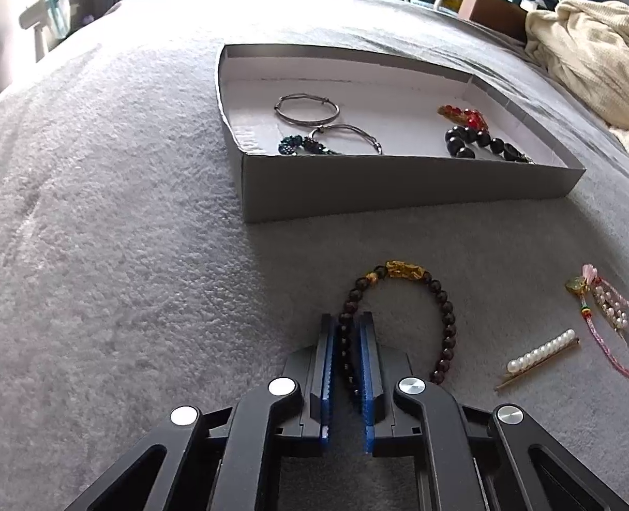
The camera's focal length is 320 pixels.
### Distance from camera: which is greater, the surface at (x=350, y=480) or the surface at (x=529, y=348)? Tell me briefly.
The surface at (x=529, y=348), I'd say.

### At what distance from the camera does the surface at (x=615, y=343) appear? I need it in centimetres. Answer in a sentence.
The depth is 12.6 centimetres.

### which of the surface at (x=301, y=359) and the surface at (x=165, y=19) does the camera see from farther away
Tell me briefly.
Farther: the surface at (x=165, y=19)

### Nearer to camera: the surface at (x=299, y=469), or the surface at (x=331, y=38)? Answer in a sentence.
The closer one is the surface at (x=299, y=469).

